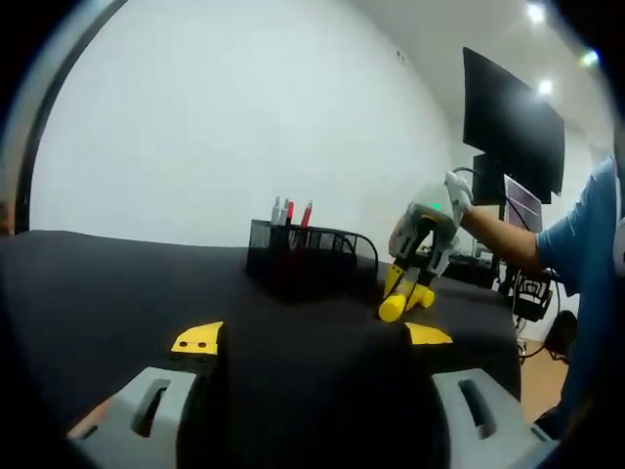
What's the distance from my viewpoint to the surface at (x=273, y=380)? Answer in a sentence.
Measured from the camera, the surface at (x=273, y=380) is 0.115 meters away.

The surface at (x=273, y=400): less than 0.063 meters from camera? Write 1 for yes and 0 for no.
0

The surface at (x=190, y=197) closer than the surface at (x=416, y=317)? Write 1 for yes and 0 for no.
0

Quick one: the surface at (x=413, y=250) nearer the lens than the surface at (x=275, y=380)? Write 1 for yes and 0 for no.
0

Depth reading at the surface at (x=327, y=156)? Answer in a sentence.
The camera is separated from the surface at (x=327, y=156) by 0.775 meters.

If you stretched a string from the surface at (x=327, y=156) straight to the surface at (x=413, y=250), how long would it be? Answer in a sentence.
The surface at (x=413, y=250) lies at a distance from the surface at (x=327, y=156) of about 0.595 meters.

